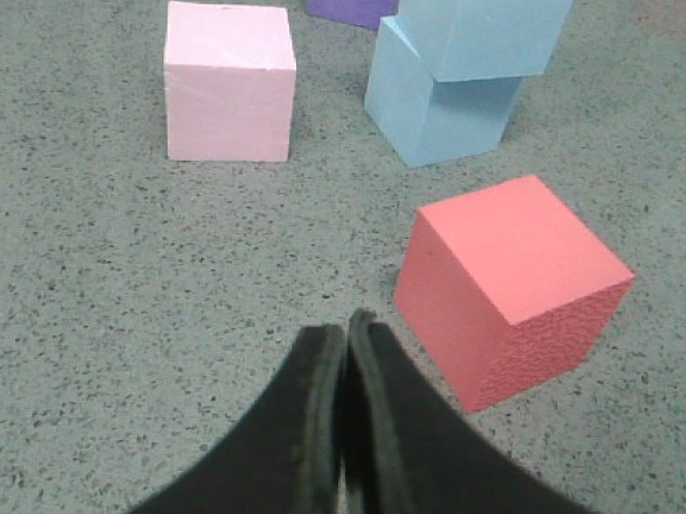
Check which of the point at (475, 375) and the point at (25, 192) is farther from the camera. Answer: point at (25, 192)
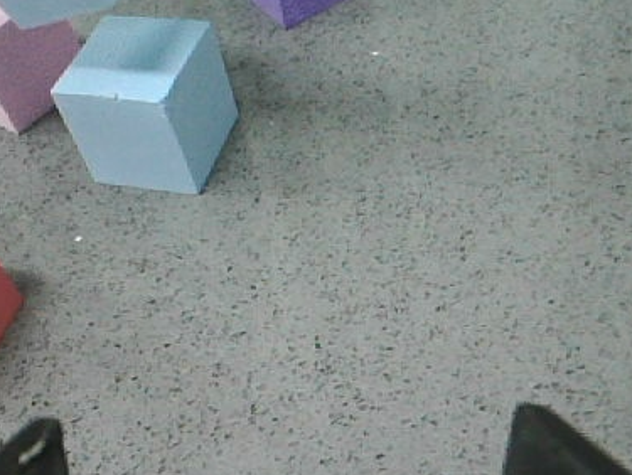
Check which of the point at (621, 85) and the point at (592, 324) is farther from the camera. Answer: point at (621, 85)
